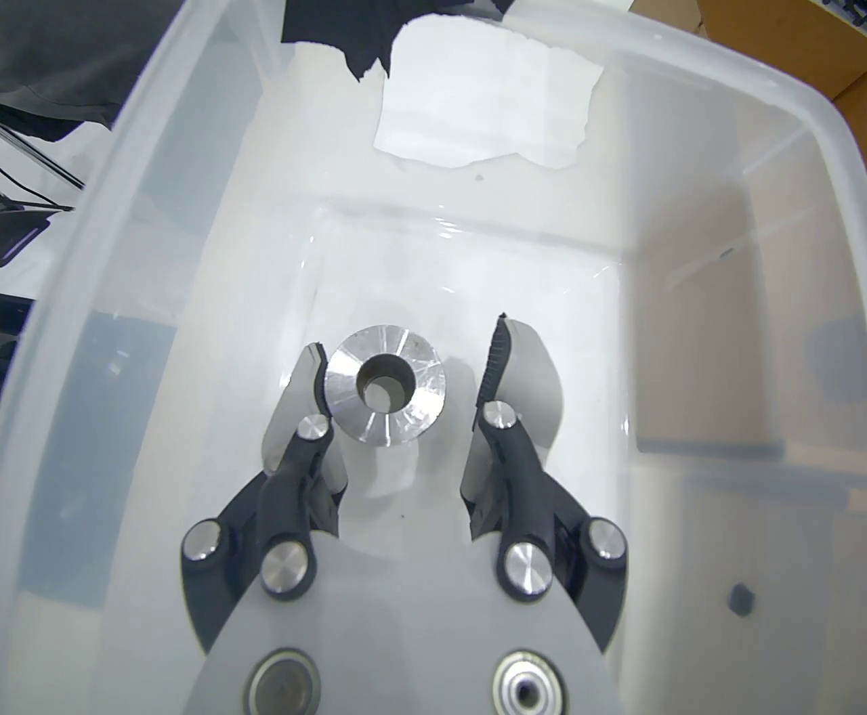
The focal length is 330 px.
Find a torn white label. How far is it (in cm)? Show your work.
Pixel: (483, 95)
Endpoints: (389, 77), (587, 119)
Span in pixels = sqrt((587 - 389)^2 + (119 - 77)^2) = 202 px
True span ≈ 7.1 cm
Depth = focal length * true span / span in pixels = 330 * 7.1 / 202 = 11.6 cm
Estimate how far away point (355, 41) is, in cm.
9.6
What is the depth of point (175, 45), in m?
0.069
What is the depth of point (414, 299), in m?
0.163
